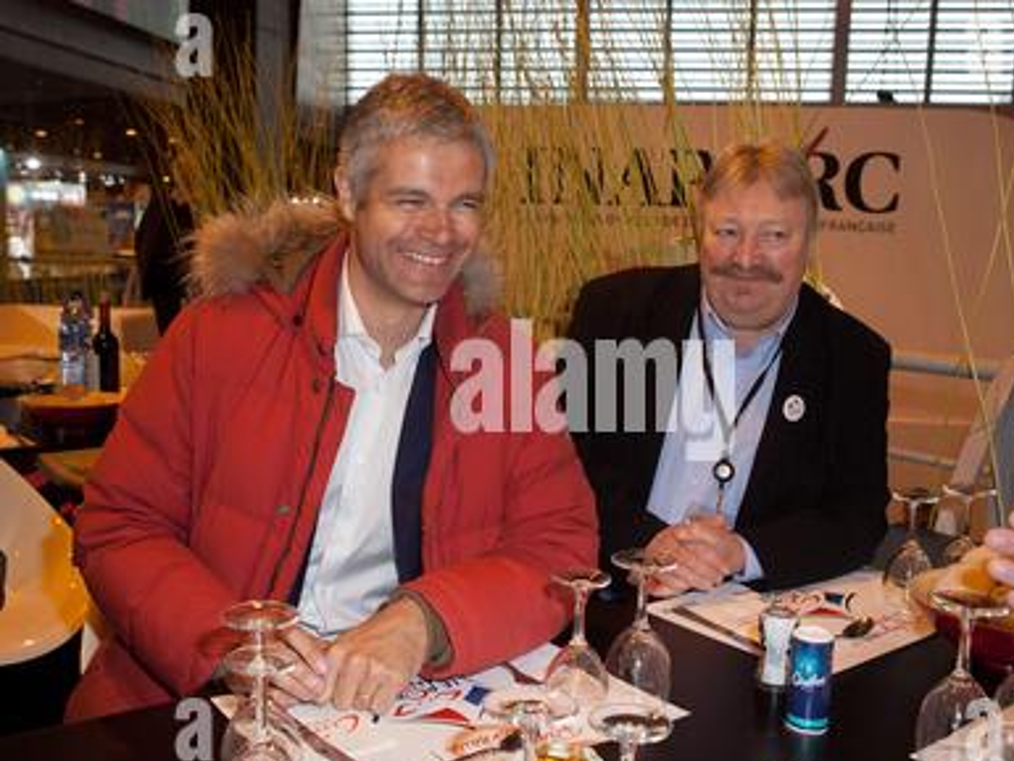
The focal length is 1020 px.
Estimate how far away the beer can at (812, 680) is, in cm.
125.2
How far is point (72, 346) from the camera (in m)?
3.73
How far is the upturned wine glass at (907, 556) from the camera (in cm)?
173.8
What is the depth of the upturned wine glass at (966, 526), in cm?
172.8
